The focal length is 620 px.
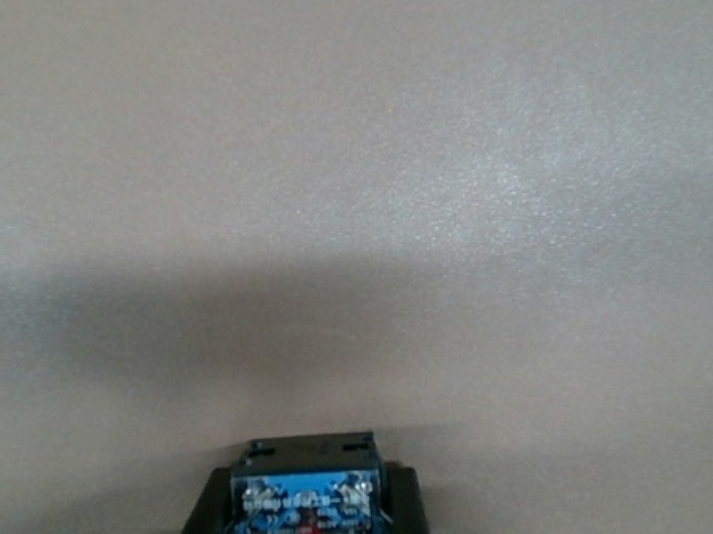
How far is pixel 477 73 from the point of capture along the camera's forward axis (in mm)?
156

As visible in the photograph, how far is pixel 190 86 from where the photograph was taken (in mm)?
155

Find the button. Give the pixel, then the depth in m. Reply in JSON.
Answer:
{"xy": [306, 517], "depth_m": 0.135}

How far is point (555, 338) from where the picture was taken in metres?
0.157

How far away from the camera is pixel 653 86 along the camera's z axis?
156 millimetres

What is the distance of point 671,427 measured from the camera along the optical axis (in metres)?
0.158

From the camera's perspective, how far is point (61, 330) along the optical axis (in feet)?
0.510

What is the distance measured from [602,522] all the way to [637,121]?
10.4 cm

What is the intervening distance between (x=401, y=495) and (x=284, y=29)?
117 millimetres

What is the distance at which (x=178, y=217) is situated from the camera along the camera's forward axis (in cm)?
15.5

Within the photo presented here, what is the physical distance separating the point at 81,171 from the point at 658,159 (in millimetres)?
147

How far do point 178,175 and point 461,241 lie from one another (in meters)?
0.074

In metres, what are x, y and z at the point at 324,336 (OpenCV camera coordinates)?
(-0.008, 0.018, 0.156)

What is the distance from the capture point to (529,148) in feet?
0.512

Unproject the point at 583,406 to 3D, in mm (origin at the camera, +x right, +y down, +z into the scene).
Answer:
(59, 36, 158)
